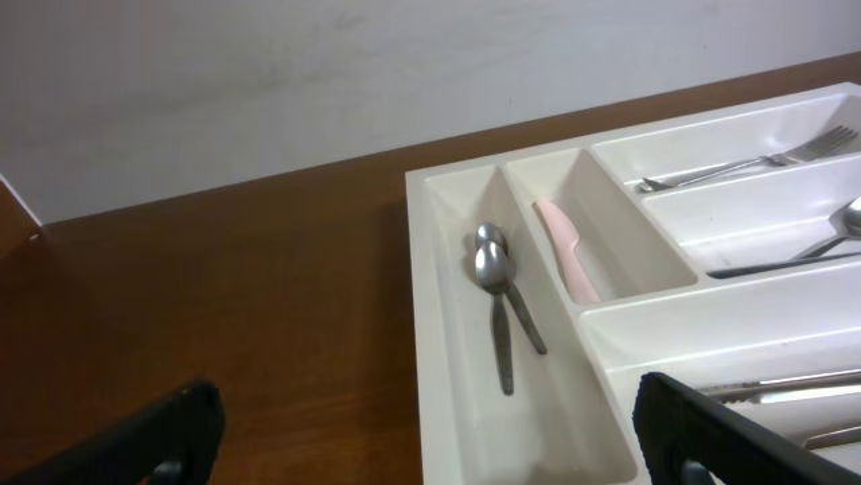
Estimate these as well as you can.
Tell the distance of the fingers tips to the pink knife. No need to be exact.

Roughly 317 mm

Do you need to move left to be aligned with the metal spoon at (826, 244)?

No

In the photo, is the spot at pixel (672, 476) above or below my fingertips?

Below

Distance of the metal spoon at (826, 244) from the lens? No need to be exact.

Roughly 321 mm

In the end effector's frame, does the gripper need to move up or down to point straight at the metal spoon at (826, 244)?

Down

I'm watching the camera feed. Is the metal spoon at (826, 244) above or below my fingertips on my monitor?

Above

